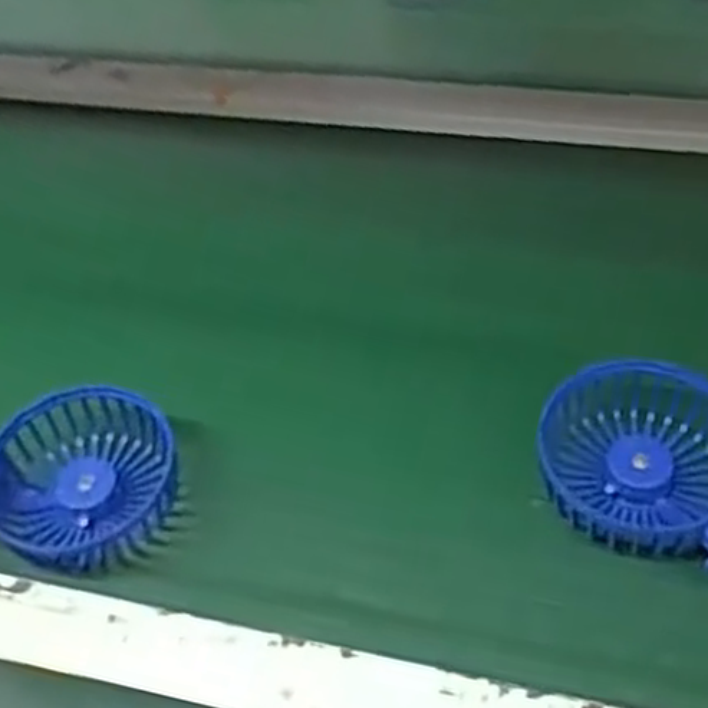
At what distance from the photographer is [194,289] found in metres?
0.84

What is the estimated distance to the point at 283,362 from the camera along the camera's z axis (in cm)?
87.0

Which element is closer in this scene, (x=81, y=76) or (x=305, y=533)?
(x=81, y=76)

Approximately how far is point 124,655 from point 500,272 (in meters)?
0.51

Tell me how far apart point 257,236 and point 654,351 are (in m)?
0.33

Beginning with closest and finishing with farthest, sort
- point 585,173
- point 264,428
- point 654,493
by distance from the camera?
1. point 654,493
2. point 585,173
3. point 264,428

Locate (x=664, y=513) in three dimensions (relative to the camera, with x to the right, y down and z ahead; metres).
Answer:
(0.134, 0.069, 0.453)

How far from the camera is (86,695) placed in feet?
1.32

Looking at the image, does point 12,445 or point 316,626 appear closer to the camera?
point 12,445

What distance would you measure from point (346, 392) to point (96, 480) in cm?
41.2

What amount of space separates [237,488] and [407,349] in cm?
18.6

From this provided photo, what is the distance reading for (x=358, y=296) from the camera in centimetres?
85.8

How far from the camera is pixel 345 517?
0.89 metres

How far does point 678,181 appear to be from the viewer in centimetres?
76.7

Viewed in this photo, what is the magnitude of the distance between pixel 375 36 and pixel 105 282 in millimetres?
301

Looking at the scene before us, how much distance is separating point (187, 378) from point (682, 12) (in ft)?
1.56

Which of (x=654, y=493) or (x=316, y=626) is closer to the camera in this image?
(x=654, y=493)

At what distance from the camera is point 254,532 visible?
0.88 m

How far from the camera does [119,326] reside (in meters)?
0.86

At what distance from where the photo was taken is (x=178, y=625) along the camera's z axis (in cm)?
42.5

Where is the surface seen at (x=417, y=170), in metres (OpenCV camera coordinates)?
(0.050, -0.146, 0.818)

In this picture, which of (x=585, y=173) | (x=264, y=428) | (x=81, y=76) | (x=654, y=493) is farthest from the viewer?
(x=264, y=428)

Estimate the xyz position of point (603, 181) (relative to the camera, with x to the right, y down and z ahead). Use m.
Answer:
(0.191, -0.132, 0.793)
